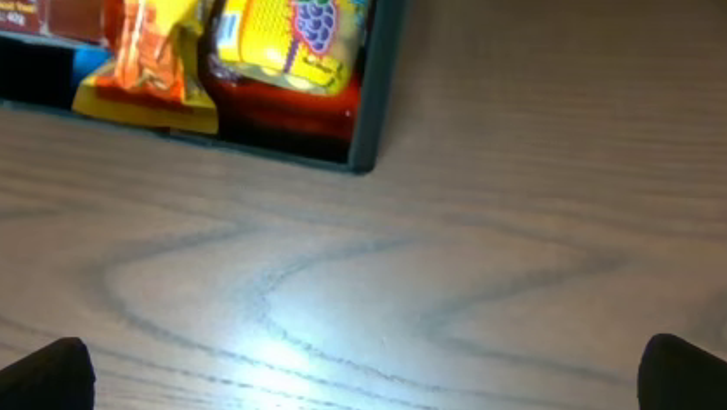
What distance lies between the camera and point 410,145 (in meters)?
0.298

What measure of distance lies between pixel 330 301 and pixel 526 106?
14.6 centimetres

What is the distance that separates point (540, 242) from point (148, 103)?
0.205 meters

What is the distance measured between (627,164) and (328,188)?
15.5cm

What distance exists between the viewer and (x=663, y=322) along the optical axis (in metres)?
0.292

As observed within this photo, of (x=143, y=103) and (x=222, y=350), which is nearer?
(x=143, y=103)

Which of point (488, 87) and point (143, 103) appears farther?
point (488, 87)

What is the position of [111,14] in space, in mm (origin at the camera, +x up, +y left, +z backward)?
(83, 110, -240)

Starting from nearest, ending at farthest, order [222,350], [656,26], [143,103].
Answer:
[143,103] → [656,26] → [222,350]

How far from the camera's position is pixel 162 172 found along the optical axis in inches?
12.32

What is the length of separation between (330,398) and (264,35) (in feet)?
0.656

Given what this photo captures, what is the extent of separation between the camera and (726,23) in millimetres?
278

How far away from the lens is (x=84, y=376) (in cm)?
9.6

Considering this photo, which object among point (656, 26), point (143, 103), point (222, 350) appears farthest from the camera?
point (222, 350)

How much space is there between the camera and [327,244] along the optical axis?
30.6cm

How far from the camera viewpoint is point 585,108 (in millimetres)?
288

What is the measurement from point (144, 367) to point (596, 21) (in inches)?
12.15

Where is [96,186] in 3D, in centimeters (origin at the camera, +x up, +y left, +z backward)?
(1.1, 15.2, -31.8)

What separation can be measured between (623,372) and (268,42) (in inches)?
9.52

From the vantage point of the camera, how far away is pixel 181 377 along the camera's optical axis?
321 mm

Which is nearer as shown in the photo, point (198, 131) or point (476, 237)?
point (198, 131)

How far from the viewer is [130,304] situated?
32.1cm

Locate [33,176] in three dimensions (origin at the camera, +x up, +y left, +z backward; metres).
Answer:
(0.017, 0.190, -0.321)
